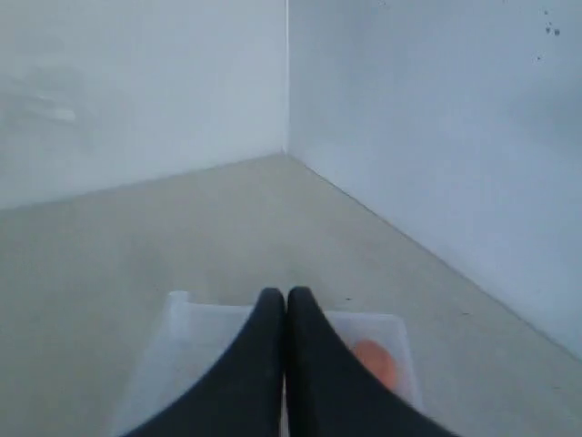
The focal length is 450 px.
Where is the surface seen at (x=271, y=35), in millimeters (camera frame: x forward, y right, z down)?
(849, -35, -311)

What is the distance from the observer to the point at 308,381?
76 millimetres

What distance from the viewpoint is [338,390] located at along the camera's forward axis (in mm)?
72

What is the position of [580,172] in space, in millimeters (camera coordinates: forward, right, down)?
(432, 278, -27)

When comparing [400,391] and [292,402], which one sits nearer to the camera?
[292,402]

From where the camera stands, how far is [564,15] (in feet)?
1.334

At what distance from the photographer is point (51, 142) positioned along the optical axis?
0.736 meters

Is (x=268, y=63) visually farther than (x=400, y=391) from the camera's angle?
Yes

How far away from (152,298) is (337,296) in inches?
8.99

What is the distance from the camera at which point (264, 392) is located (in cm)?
7.1

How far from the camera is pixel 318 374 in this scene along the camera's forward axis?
0.254 ft

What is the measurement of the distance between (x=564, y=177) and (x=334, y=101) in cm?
40.6

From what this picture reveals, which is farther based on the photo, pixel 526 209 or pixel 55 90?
pixel 55 90

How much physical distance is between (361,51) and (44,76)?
0.480m

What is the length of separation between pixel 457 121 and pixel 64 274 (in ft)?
1.758

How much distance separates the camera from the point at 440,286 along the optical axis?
586 mm

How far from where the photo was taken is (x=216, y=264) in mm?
614
